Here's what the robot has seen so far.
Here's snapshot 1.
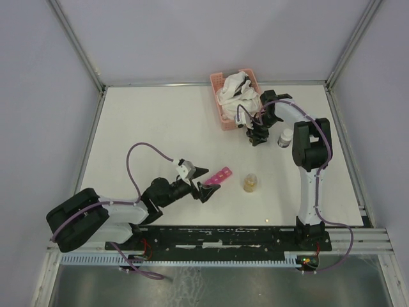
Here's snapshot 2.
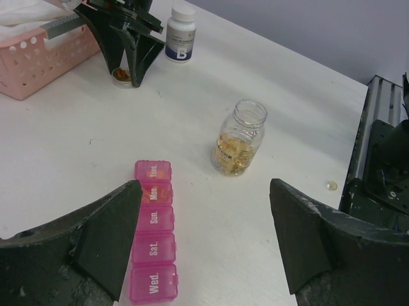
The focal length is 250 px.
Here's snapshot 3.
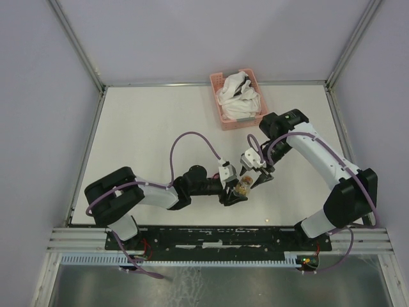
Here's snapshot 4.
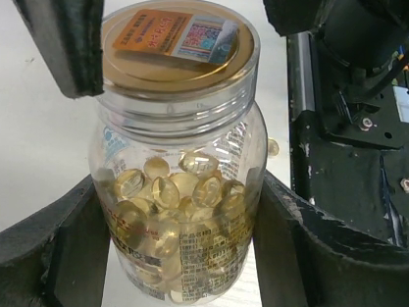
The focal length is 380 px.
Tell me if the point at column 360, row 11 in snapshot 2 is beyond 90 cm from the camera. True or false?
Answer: false
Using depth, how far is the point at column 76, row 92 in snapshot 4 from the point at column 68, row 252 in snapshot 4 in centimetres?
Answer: 4.2 cm
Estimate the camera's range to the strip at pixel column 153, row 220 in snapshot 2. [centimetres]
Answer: 23.7 cm
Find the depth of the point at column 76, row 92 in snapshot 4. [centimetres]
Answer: 6.1 cm
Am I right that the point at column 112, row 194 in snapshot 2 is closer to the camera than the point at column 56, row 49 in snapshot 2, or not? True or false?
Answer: true
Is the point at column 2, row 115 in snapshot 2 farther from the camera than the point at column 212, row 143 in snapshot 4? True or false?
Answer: true
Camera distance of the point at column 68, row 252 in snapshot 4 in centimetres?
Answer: 8.6 cm
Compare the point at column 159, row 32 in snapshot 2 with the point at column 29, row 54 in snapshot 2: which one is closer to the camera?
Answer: the point at column 29, row 54 in snapshot 2
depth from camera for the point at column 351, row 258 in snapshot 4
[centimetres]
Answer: 6.6 cm
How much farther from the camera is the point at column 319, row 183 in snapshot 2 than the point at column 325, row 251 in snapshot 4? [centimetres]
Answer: 27.1 cm
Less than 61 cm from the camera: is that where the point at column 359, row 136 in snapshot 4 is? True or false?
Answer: true
